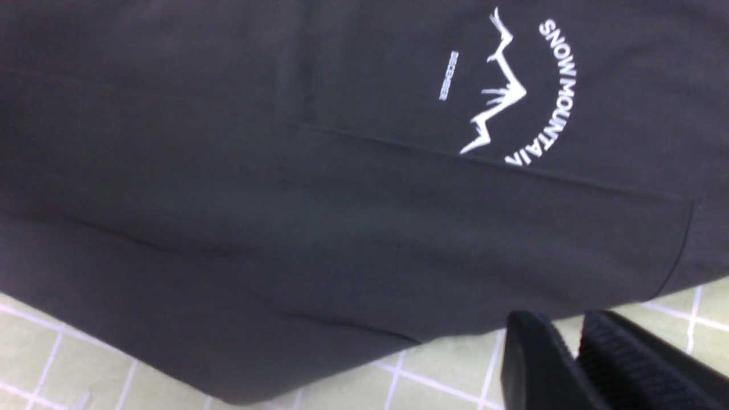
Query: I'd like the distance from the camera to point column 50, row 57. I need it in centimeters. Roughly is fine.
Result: Point column 50, row 57 sits about 34 cm away.
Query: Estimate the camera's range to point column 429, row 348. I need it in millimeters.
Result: Close to 294 mm.
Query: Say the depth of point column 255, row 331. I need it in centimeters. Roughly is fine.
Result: Point column 255, row 331 sits about 30 cm away.
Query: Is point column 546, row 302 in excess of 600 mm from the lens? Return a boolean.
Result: False
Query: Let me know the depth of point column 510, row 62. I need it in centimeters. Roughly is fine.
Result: It's 31 cm away.
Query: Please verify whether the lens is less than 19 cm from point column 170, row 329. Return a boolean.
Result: False
